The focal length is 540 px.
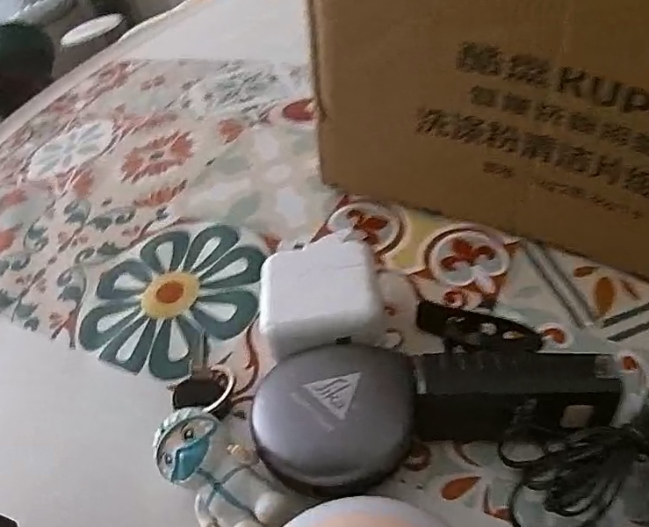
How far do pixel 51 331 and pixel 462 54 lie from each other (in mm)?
216

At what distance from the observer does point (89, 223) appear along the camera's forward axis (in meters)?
0.297

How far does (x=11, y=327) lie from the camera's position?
24.6 centimetres

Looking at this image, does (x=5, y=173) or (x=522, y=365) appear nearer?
(x=522, y=365)

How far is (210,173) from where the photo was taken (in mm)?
315

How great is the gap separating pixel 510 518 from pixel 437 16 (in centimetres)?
18.1

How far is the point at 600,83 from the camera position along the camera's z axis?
0.173 m

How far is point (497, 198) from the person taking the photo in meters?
0.234

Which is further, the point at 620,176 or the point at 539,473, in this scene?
the point at 620,176

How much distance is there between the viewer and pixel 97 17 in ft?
5.471

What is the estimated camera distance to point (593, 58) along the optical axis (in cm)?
16.8

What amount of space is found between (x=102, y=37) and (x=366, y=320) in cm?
154.3

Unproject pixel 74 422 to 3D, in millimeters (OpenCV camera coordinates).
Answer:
(-105, 59, 200)

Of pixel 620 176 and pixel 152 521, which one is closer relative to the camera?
pixel 152 521

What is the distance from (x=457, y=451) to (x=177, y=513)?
0.101m

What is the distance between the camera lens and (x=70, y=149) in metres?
0.373

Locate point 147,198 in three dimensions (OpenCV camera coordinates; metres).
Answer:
(-0.103, -0.042, 0.306)

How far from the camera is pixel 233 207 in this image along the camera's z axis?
0.286 meters

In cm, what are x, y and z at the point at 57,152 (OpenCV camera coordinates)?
(-20.1, -9.6, 37.5)

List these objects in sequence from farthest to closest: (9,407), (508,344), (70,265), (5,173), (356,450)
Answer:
(5,173)
(70,265)
(9,407)
(508,344)
(356,450)

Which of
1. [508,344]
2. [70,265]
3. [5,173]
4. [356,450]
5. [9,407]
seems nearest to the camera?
[356,450]

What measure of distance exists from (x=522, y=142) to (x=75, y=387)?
21.1 centimetres

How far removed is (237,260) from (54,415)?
0.355ft
